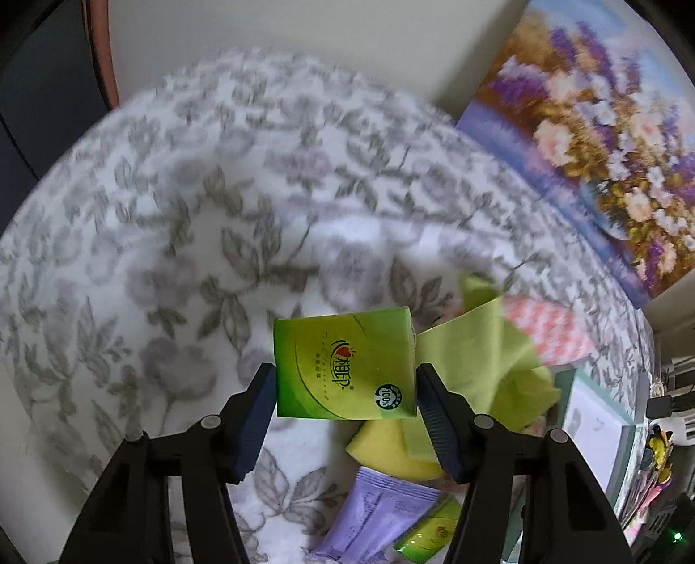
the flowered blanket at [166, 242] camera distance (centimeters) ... 20.6
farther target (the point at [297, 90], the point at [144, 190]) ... point at [297, 90]
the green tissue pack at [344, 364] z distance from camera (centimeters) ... 10.4
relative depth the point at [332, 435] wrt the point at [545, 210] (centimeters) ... -18.0
